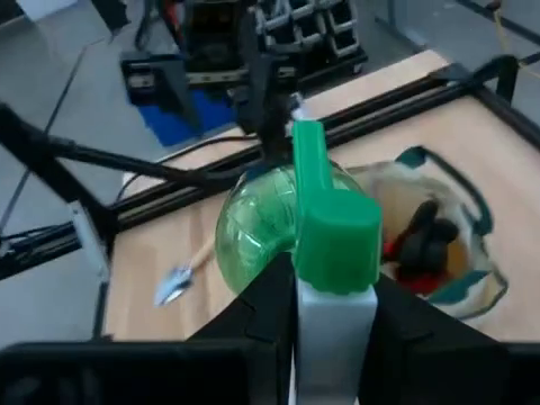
how far away is the surface at (450, 80) from the camera in this shot
I need it in meters. Format: JSON
=> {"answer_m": 0.66}
For the surface at (8, 38) and the surface at (106, 123), how much farther from the camera is the first, in meters? Format: JSON
=> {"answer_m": 2.36}
Please estimate how far the surface at (8, 38) lies from the surface at (187, 142). I need it in meters. Format: JSON
=> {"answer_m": 4.67}
